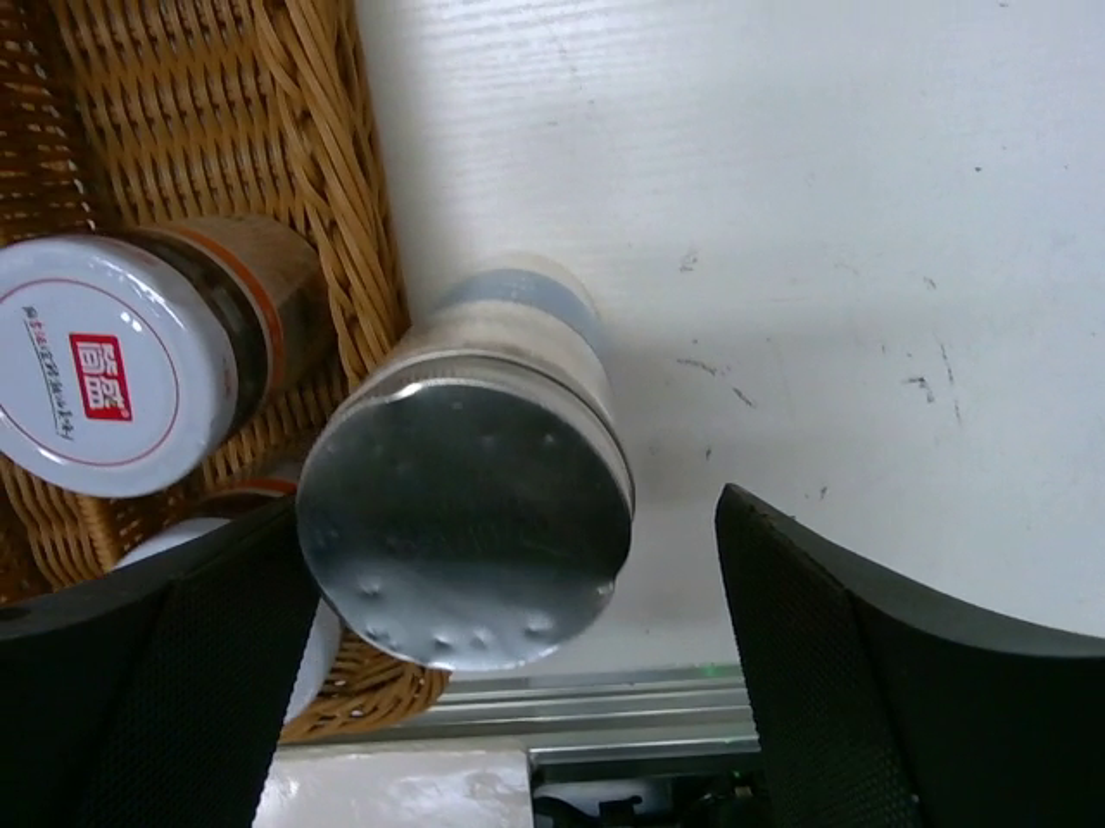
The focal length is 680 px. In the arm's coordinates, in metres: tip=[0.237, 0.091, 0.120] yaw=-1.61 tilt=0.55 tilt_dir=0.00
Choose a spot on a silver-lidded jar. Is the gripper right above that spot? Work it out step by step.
Silver-lidded jar: at (467, 501)
Spot straight below the gripper: (524, 499)
Error right in the image ≈ -0.007 m
Error up in the image ≈ 0.016 m
Image right, in the arm's axes = (cos(yaw), sin(yaw)) = (cos(-1.61), sin(-1.61)) = (-0.039, -0.999)
Image up, in the arm's axes = (-sin(yaw), cos(yaw)) = (0.999, -0.039)
Move = error right · image right + error up · image up = -0.007 · (-0.039, -0.999) + 0.016 · (0.999, -0.039) = (0.016, 0.006) m
New position = tip + move = (0.237, 0.091) + (0.016, 0.006) = (0.253, 0.097) m
Distance to move = √(0.016² + 0.006²) = 0.017 m
Lined up (within 0.02 m)? 0.017 < 0.02, so yes
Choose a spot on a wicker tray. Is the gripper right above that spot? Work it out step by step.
Wicker tray: at (147, 111)
Spot straight below the gripper: (524, 499)
Error right in the image ≈ -0.132 m
Error up in the image ≈ 0.089 m
Image right, in the arm's axes = (cos(yaw), sin(yaw)) = (cos(-1.61), sin(-1.61)) = (-0.039, -0.999)
Image up, in the arm's axes = (-sin(yaw), cos(yaw)) = (0.999, -0.039)
Move = error right · image right + error up · image up = -0.132 · (-0.039, -0.999) + 0.089 · (0.999, -0.039) = (0.094, 0.128) m
New position = tip + move = (0.237, 0.091) + (0.094, 0.128) = (0.331, 0.219) m
Distance to move = √(0.094² + 0.128²) = 0.159 m
Lined up (within 0.02 m)? 0.159 ≥ 0.02, so no
